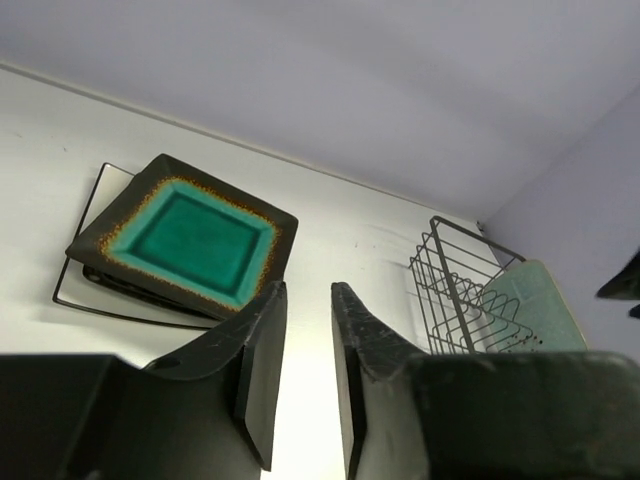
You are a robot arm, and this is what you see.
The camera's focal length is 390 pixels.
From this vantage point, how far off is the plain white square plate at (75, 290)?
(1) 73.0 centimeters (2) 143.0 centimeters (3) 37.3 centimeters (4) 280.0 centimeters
(3)

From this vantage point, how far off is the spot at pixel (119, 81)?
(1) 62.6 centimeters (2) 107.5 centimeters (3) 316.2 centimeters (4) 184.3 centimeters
(1)

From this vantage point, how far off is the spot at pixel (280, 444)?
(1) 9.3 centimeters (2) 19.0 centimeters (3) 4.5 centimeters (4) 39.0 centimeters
(4)

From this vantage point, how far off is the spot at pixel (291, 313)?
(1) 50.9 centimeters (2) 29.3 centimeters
(1)

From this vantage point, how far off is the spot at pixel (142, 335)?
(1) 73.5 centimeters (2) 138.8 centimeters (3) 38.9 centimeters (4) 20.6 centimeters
(3)

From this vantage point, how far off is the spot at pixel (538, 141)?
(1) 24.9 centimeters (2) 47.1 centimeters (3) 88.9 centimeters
(3)

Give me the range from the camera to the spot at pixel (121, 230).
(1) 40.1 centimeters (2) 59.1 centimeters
(1)

